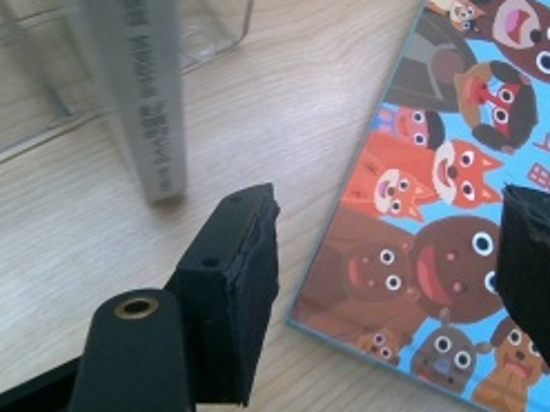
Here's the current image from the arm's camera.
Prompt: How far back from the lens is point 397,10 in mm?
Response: Roughly 235 mm.

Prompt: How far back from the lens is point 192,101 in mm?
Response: Roughly 208 mm.

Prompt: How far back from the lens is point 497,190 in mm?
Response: Roughly 193 mm.

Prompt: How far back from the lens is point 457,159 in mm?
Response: Roughly 194 mm.

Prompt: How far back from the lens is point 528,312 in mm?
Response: Roughly 84 mm.

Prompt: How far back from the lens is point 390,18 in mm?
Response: Roughly 233 mm.

